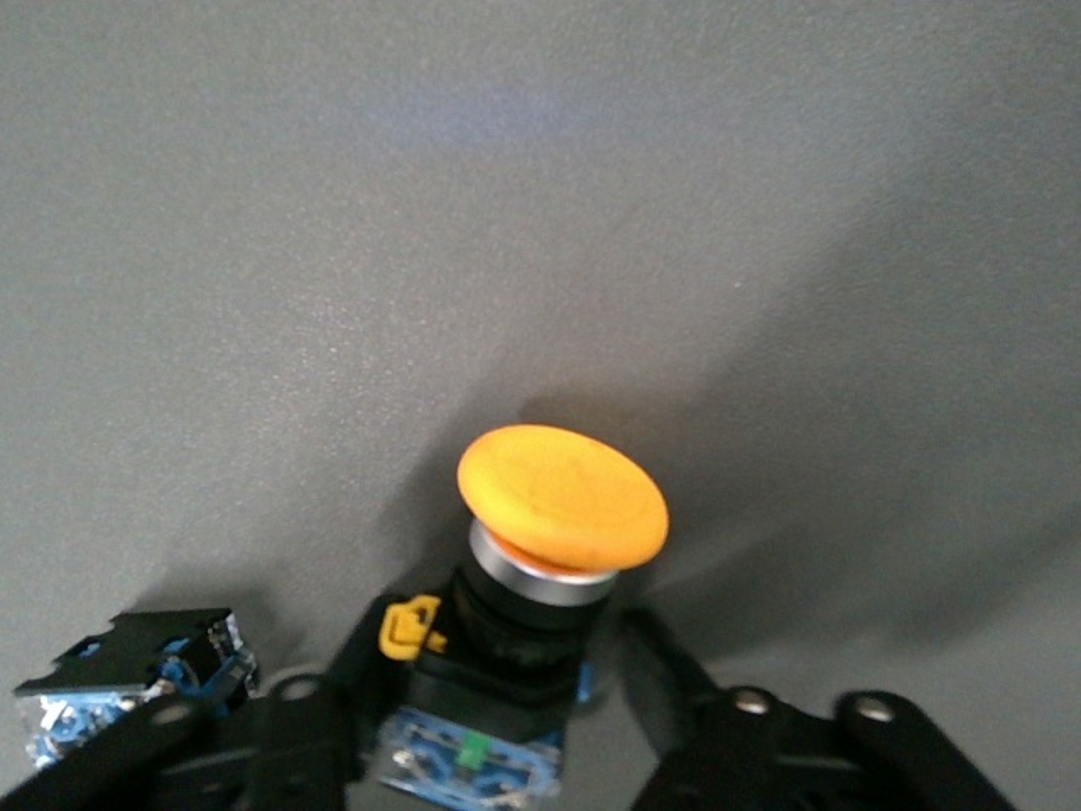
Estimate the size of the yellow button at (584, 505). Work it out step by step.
Real size ≈ 3.7 cm
Edge pixels: (459, 464), (666, 533)
Apparent size = √((666 − 459)² + (533 − 464)²) = 218 px
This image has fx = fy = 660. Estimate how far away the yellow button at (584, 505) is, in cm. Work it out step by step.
Distance from the camera = focal length × real size / apparent size = 660 × 3.7 / 218 = 11.2 cm
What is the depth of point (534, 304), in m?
0.127
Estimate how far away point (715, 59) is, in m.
0.111
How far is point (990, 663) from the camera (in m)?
0.140
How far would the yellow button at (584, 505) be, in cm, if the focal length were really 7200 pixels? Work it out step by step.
Distance from the camera = focal length × real size / apparent size = 7200 × 3.7 / 218 = 122.2 cm
